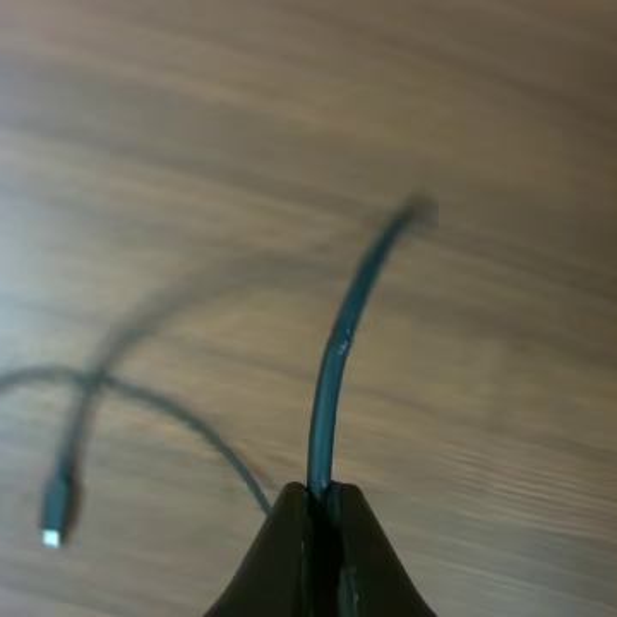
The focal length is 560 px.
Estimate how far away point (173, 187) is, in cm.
31.9
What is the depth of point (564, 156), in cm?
35.7
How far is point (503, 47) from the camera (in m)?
0.37
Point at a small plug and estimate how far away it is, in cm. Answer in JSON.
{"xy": [60, 485], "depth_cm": 27.2}
